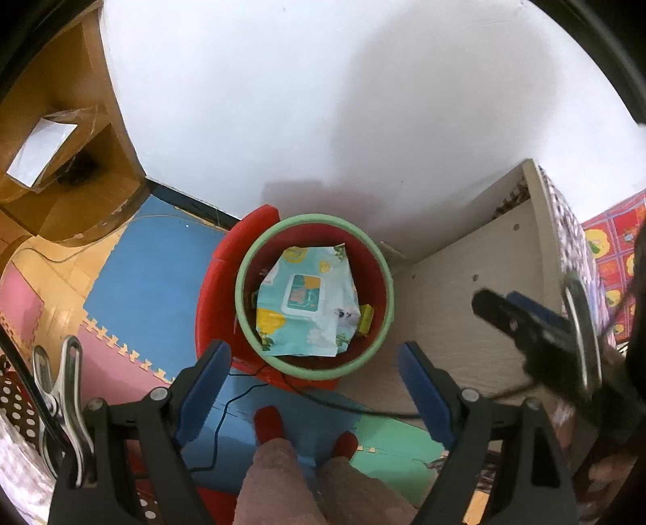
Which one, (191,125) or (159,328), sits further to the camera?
(159,328)

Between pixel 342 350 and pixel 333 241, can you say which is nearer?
pixel 342 350

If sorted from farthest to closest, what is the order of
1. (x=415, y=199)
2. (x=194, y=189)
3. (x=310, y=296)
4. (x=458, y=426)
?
(x=194, y=189), (x=415, y=199), (x=310, y=296), (x=458, y=426)

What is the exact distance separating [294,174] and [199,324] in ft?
1.083

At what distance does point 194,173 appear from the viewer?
1.876 feet

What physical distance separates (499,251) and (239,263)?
391mm

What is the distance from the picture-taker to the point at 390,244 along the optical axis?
1.829ft

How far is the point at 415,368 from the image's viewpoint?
80 millimetres

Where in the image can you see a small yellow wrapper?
[365,318]

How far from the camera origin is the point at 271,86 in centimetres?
28.7

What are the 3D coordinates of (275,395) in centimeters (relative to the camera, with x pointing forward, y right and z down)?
(72.3, -12.1, 38.1)

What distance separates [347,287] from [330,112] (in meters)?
0.263

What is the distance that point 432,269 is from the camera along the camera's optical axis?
1.501 feet

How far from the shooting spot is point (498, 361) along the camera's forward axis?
0.732 ft

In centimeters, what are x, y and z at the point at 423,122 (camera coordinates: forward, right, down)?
(26.3, 14.8, -20.6)

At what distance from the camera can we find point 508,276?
25.9cm

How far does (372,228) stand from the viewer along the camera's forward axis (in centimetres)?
52.9

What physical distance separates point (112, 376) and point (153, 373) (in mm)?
175
